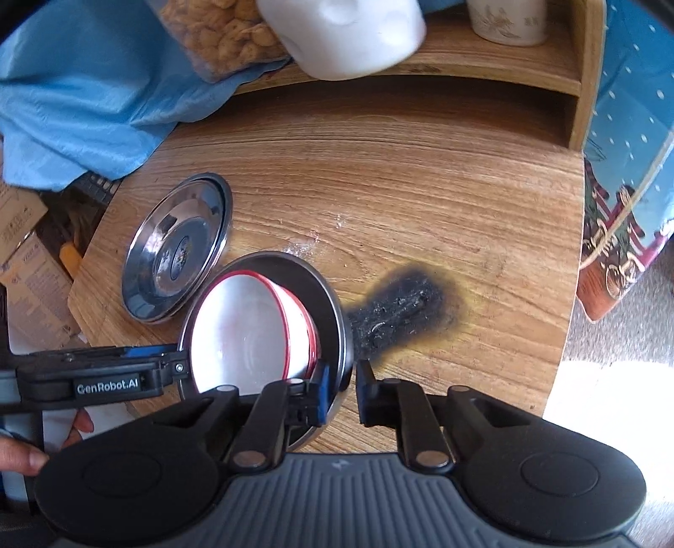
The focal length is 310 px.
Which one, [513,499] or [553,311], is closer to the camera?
[513,499]

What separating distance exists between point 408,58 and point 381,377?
0.760 ft

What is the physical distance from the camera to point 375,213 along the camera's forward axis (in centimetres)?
23.1

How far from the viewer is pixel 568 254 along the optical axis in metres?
0.16

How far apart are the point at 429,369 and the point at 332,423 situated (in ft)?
0.23

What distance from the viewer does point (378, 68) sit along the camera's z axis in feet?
0.60

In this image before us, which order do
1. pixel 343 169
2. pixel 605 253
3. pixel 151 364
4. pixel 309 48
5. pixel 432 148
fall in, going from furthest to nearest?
pixel 605 253 → pixel 343 169 → pixel 432 148 → pixel 309 48 → pixel 151 364

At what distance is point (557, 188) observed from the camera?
17.9 cm

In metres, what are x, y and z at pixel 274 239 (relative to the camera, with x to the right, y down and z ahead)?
(-0.057, -0.046, 0.261)

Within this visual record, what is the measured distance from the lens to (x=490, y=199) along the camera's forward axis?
0.650 ft

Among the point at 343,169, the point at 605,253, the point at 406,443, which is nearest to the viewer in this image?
the point at 406,443

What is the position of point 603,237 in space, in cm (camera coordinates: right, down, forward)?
(41.0, -8.7, 35.3)

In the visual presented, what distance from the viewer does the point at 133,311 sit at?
10.45 inches

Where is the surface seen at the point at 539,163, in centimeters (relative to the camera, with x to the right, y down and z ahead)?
(15.3, -10.0, 19.0)

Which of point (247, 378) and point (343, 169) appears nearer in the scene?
point (247, 378)

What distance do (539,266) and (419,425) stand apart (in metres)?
0.16

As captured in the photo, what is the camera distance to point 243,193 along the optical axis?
30.1 centimetres

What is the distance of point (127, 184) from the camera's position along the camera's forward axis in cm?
46.5

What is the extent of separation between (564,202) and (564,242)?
0.03m

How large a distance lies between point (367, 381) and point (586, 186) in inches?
17.76

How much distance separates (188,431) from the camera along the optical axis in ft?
0.20

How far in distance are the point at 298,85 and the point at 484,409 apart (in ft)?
1.37

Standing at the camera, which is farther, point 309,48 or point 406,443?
point 309,48
